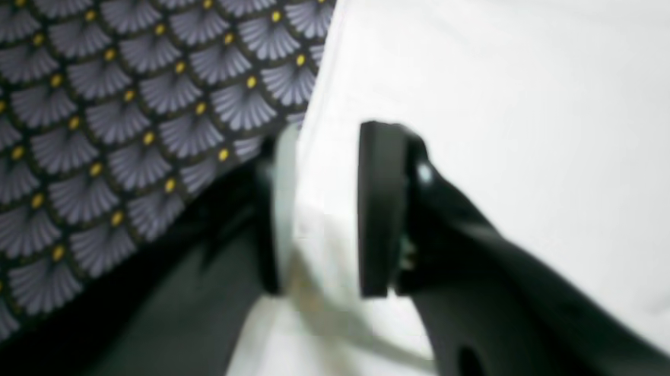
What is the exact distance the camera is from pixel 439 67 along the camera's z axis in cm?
21.0

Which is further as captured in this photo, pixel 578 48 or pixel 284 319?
pixel 578 48

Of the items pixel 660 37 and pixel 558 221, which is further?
pixel 660 37

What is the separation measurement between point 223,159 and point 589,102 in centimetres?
18.2

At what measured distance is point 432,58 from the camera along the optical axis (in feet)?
0.694

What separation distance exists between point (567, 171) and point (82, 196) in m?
0.228

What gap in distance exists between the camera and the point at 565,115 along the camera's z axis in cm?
20.2

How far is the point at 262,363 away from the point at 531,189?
0.463ft

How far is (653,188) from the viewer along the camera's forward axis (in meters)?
0.191

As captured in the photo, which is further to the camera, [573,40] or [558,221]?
[573,40]

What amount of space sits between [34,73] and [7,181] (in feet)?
0.192

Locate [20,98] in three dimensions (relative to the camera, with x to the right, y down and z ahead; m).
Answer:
(-0.160, -0.046, 0.206)

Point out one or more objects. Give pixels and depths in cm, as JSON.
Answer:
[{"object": "plain white cloth", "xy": [560, 88], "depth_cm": 20.6}]

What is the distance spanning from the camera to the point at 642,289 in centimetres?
17.8

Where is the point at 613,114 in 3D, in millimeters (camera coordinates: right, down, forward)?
(136, -36, 202)

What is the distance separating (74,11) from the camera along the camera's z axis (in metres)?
0.220

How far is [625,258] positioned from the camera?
18.2cm

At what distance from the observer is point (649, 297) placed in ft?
0.580
